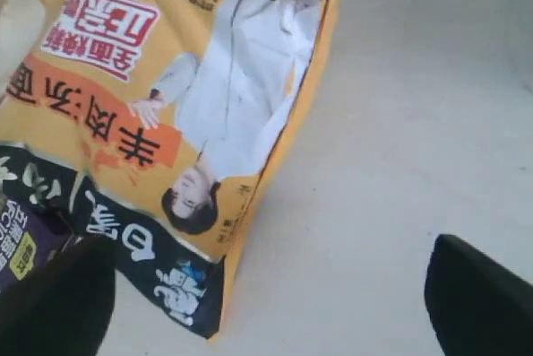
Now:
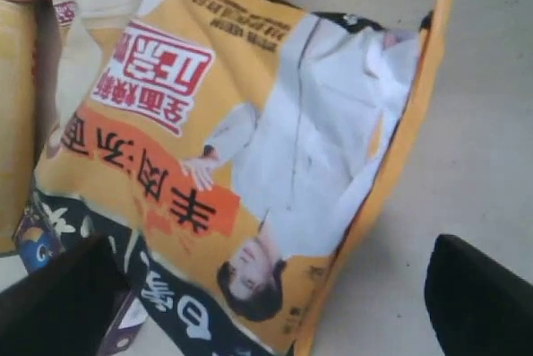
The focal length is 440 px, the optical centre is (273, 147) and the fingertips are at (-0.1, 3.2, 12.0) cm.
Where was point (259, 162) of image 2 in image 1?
[199, 102]
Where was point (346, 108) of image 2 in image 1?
[268, 57]
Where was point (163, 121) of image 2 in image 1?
[112, 69]
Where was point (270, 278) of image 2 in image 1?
[207, 197]
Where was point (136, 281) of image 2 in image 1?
[81, 218]
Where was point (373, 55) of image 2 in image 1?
[287, 17]
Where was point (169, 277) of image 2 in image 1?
[116, 208]
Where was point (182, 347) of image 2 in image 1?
[126, 272]
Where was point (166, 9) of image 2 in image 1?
out of view
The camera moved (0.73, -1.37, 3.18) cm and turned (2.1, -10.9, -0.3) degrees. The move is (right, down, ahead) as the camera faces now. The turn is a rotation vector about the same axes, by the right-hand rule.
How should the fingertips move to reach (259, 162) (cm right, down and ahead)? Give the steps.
Match in image 1: (199, 102)
Lens distortion: small
Without the rotation = (199, 102) rotated by (-2.1, 10.9, 0.3) degrees = (284, 119)
Shift in y = 119 - 162 = -43 px
Pixels from centre = 119 - 147 = -28 px
Depth = (focal length * move down - pixels from centre * move ahead) / shift = (440 * (-1.37) - (-28) * 3.18) / (-43) = (-602.8 - (-89.04)) / (-43) = -513.76 / (-43) = 11.9 cm
Right of the camera = (x - centre x) * depth / focal length = (259 - 273) * 11.9 / 440 = -0.4 cm
Down from the camera = (y - centre y) * depth / focal length = (162 - 147) * 11.9 / 440 = 0.4 cm
Offset = (right, down, depth) - fingertips = (-0.4, 0.4, 11.9) - (-0.1, 3.2, 12.0) = (-0.3, -2.8, -0.1) cm
Between the fingers? no
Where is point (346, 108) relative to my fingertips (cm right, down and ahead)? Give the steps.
Match in image 1: (268, 57)
Lens distortion: small
Without the rotation = (268, 57) rotated by (-2.1, 10.9, 0.3) degrees = (353, 73)
Shift in y = 73 - 108 = -35 px
Pixels from centre = 73 - 147 = -74 px
Depth = (focal length * move down - pixels from centre * move ahead) / shift = (440 * (-1.37) - (-74) * 3.18) / (-35) = (-602.8 - (-235.32)) / (-35) = -367.48 / (-35) = 10.5 cm
Right of the camera = (x - centre x) * depth / focal length = (346 - 273) * 10.5 / 440 = 1.7 cm
Down from the camera = (y - centre y) * depth / focal length = (108 - 147) * 10.5 / 440 = -0.9 cm
Offset = (right, down, depth) - fingertips = (1.7, -0.9, 10.5) - (-0.1, 3.2, 12.0) = (1.8, -4.1, -1.5) cm
Between the fingers? no
